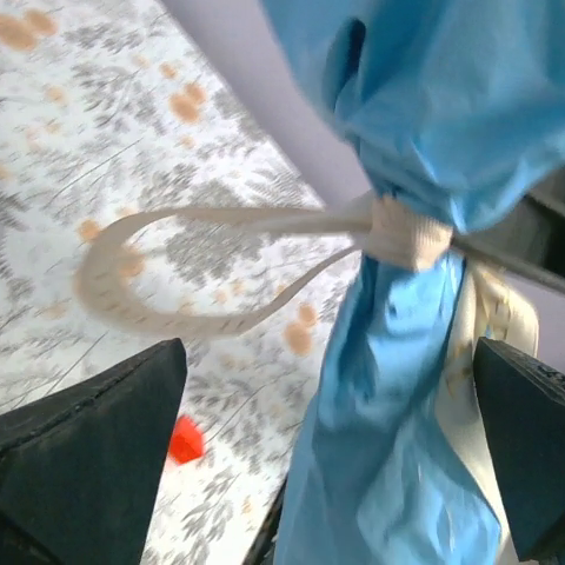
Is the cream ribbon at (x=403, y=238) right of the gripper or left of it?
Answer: right
